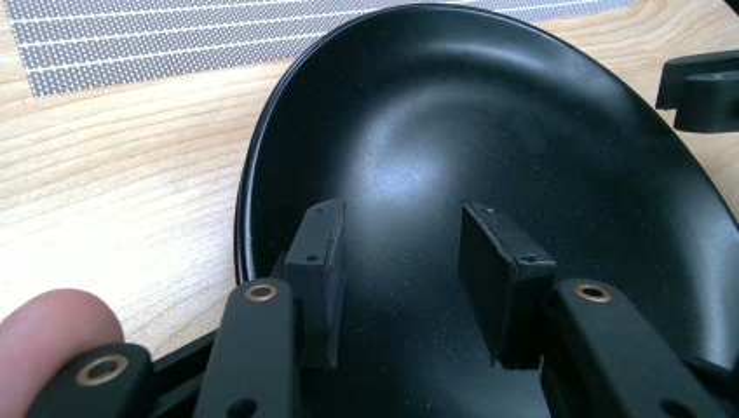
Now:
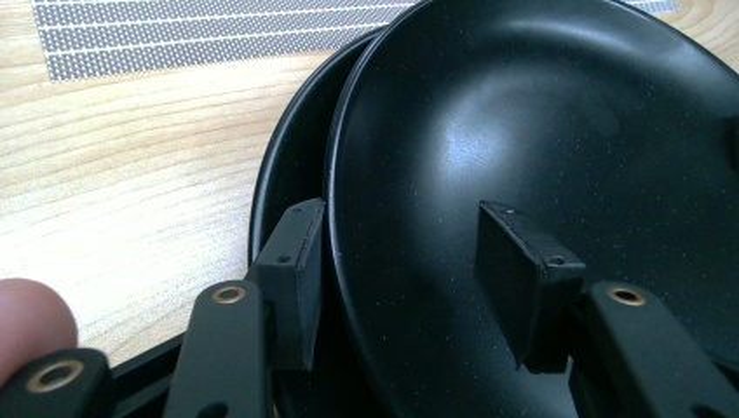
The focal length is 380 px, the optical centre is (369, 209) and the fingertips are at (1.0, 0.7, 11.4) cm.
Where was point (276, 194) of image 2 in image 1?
[258, 199]
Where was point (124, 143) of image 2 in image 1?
[110, 154]
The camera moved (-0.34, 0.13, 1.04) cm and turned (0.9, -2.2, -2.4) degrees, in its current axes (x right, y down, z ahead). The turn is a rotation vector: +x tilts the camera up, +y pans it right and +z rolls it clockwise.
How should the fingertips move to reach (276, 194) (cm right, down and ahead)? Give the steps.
In image 1: (258, 199)
Lens distortion: small
Without the rotation = (258, 199) rotated by (-0.9, 2.2, 2.4) degrees = (274, 201)
Disparity in y = 201 - 194 = 7 px, too small to triangulate
Estimated depth ≈ 9.7 cm
Right of the camera = (x - centre x) · depth / focal length = (276 - 369) · 9.7 / 380 = -2.4 cm
Down from the camera = (y - centre y) · depth / focal length = (194 - 209) · 9.7 / 380 = -0.4 cm
Offset = (right, down, depth) - fingertips = (-2.4, -0.4, 9.7) - (1.0, 0.7, 11.4) = (-3.4, -1.1, -1.7) cm
Between the fingers? maybe
